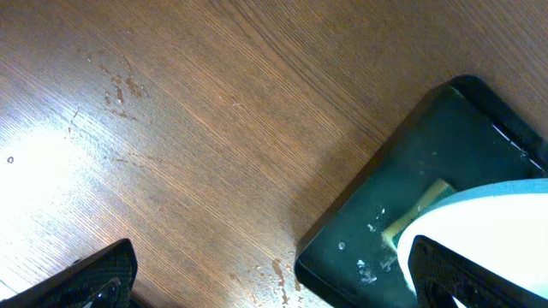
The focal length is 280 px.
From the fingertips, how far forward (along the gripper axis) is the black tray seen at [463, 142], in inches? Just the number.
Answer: 8.5
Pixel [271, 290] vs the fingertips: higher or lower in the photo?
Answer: lower
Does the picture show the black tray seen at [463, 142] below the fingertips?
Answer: no
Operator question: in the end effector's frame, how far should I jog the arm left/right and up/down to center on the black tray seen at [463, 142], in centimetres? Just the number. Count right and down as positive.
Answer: [+21.4, +5.3]
